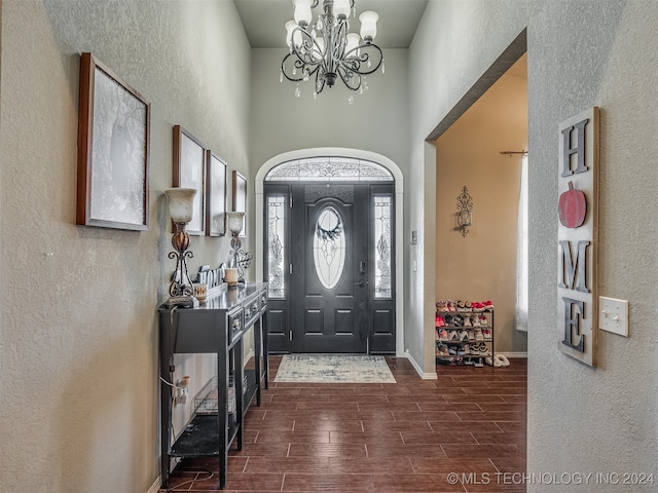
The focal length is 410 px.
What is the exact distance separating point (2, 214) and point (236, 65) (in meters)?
3.75

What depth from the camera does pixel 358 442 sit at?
9.61 feet

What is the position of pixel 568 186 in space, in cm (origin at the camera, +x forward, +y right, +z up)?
(164, 95, 24)

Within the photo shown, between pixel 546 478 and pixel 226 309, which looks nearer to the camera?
pixel 546 478

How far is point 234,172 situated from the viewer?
14.1ft

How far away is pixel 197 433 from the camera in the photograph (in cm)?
263

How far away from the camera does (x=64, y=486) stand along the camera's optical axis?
60.3 inches

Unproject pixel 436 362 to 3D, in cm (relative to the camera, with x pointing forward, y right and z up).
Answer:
(491, 128, -138)

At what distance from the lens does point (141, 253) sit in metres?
2.18

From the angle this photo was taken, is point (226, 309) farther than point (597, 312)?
Yes

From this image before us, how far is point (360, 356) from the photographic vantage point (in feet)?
17.0

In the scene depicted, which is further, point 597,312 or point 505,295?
point 505,295

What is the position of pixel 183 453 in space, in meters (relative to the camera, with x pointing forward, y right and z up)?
(2.38, -0.84, -1.19)

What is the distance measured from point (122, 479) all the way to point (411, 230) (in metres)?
3.86

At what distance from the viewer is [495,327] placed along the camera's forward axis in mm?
5129

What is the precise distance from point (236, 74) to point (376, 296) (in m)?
3.10

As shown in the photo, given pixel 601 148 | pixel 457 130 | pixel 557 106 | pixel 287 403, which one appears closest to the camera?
pixel 601 148

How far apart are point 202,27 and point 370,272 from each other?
327cm

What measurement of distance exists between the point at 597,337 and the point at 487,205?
387cm

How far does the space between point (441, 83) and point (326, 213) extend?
2181 millimetres

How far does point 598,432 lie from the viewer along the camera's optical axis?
1.46 metres

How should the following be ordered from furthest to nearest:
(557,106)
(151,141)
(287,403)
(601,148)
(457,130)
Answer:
(457,130) → (287,403) → (151,141) → (557,106) → (601,148)

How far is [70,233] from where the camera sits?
1573 mm
